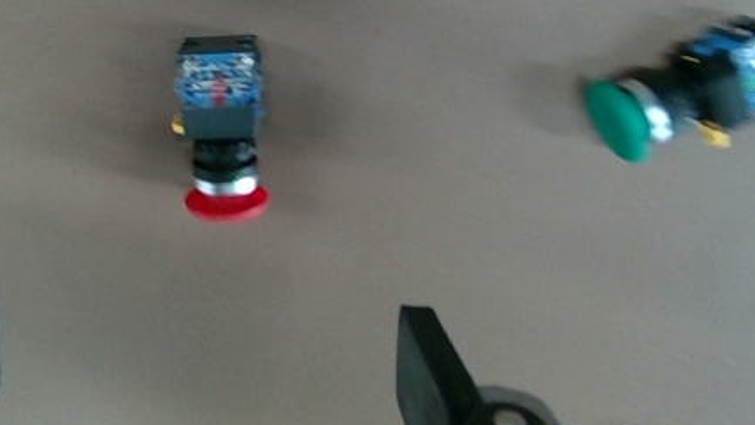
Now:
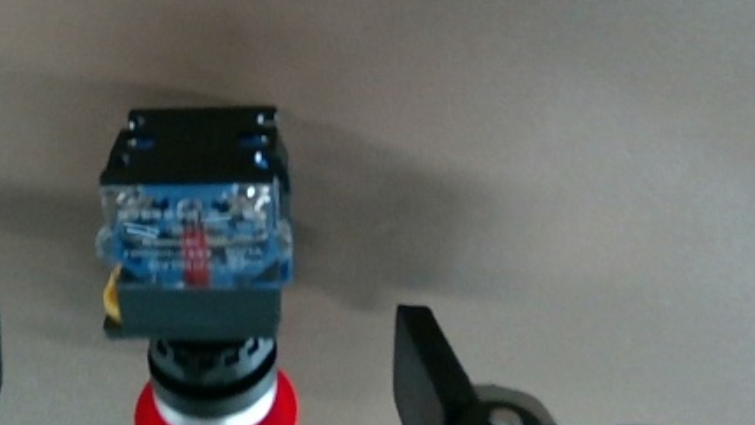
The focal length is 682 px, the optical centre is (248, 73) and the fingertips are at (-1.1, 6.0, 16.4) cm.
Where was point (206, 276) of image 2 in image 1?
[223, 100]
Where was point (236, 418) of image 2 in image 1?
[236, 185]
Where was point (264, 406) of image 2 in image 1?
[250, 186]
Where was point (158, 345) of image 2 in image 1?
[198, 146]
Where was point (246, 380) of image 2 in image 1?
[241, 164]
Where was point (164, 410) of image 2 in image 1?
[199, 183]
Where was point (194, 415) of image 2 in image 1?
[215, 182]
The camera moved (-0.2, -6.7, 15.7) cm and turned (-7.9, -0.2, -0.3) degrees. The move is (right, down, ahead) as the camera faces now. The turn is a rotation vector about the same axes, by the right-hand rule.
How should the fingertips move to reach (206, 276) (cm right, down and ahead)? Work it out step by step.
Match in image 1: (223, 100)
Lens distortion: small
Without the rotation = (223, 100) rotated by (7.9, 0.2, 0.3) degrees = (225, 6)
Parallax in y = 6 - 276 = -270 px
Pixels from centre = 6 - 73 = -67 px
Depth = (focal length × move down - pixels from centre × move ahead) / parallax = (682 × (-6.7) - (-67) × 15.7) / (-270) = (-4569.4 - (-1051.9)) / (-270) = -3517.5 / (-270) = 13.0 cm
Right of the camera = (x - centre x) × depth / focal length = (206 - 248) × 13.0 / 682 = -0.8 cm
Down from the camera = (y - centre y) × depth / focal length = (276 - 73) × 13.0 / 682 = 3.9 cm
From the fingertips = (right, down, depth) - fingertips = (-0.8, 3.9, 13.0) - (-1.1, 6.0, 16.4) = (0.3, -2.1, -3.4) cm
Would closing now pinch that exact spot? no
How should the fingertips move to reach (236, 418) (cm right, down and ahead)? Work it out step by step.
Match in image 1: (236, 185)
Lens distortion: small
Without the rotation = (236, 185) rotated by (7.9, 0.2, 0.3) degrees = (238, 90)
Parallax in y = 90 - 418 = -328 px
Pixels from centre = 90 - 73 = 17 px
Depth = (focal length × move down - pixels from centre × move ahead) / parallax = (682 × (-6.7) - 17 × 15.7) / (-328) = (-4569.4 - 266.9) / (-328) = -4836.3 / (-328) = 14.7 cm
Right of the camera = (x - centre x) × depth / focal length = (236 - 248) × 14.7 / 682 = -0.3 cm
Down from the camera = (y - centre y) × depth / focal length = (418 - 73) × 14.7 / 682 = 7.4 cm
From the fingertips = (right, down, depth) - fingertips = (-0.3, 7.4, 14.7) - (-1.1, 6.0, 16.4) = (0.8, 1.4, -1.7) cm
Would closing now pinch that exact spot? maybe
